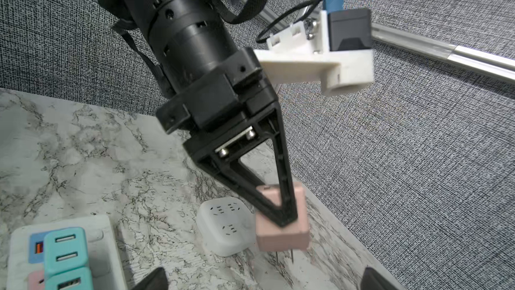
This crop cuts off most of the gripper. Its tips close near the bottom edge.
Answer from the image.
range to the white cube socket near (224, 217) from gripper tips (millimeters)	263
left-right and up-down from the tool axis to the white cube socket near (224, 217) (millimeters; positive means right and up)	-69, -142
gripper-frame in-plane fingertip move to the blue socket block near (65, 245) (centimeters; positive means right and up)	-16.9, -4.4
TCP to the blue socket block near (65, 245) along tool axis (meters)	0.061
